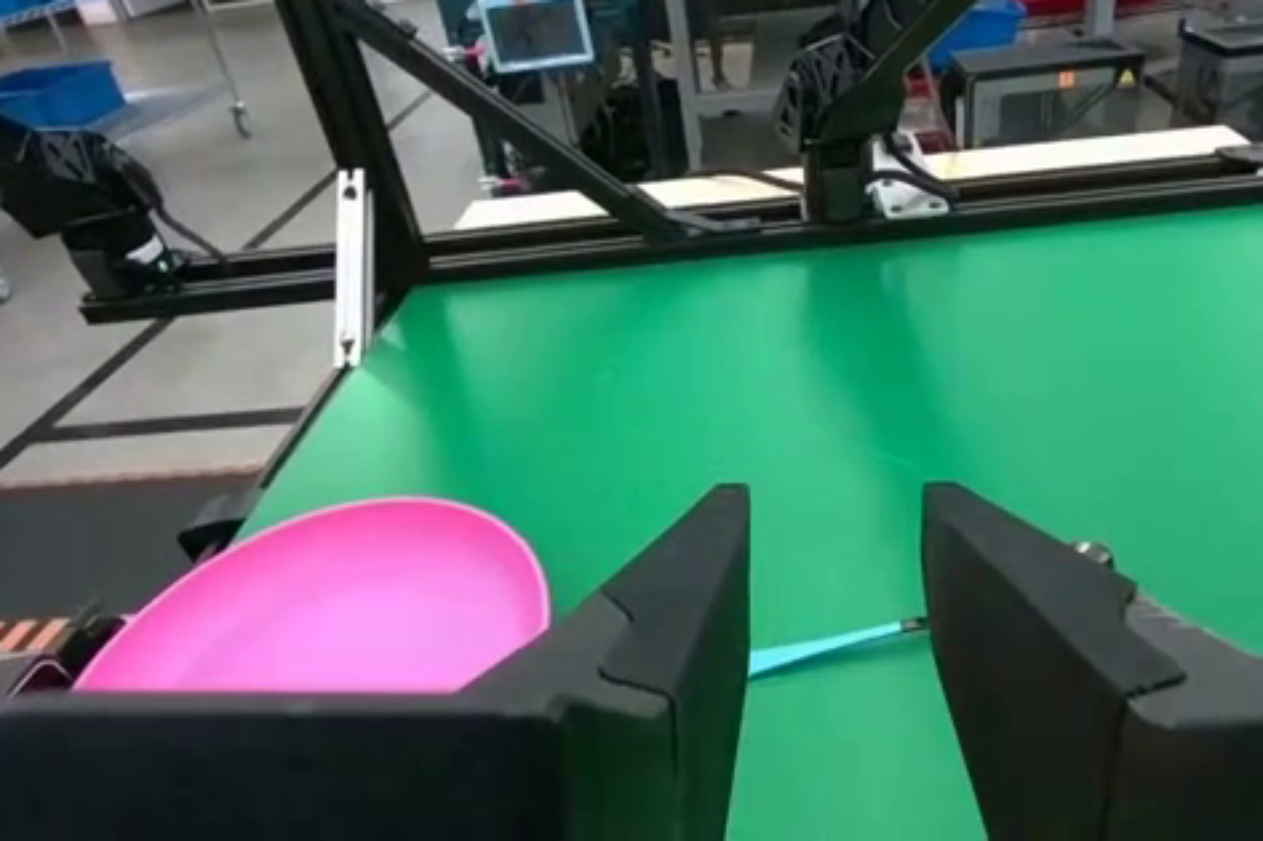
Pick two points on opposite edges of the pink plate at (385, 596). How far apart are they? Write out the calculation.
True size ≈ 17.9 cm
Opposite edges: (158, 596), (546, 596)
Size in the image = 546 − 158 = 388 px
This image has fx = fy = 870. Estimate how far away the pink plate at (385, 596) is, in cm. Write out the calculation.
Depth = focal length × true size ÷ size in the image = 870 × 17.9 ÷ 388 = 40.1 cm
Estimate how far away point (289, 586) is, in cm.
41.0
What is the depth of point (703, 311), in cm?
62.4
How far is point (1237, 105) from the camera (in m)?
2.285
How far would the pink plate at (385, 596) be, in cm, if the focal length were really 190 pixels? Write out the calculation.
Depth = focal length × true size ÷ size in the image = 190 × 17.9 ÷ 388 = 8.8 cm
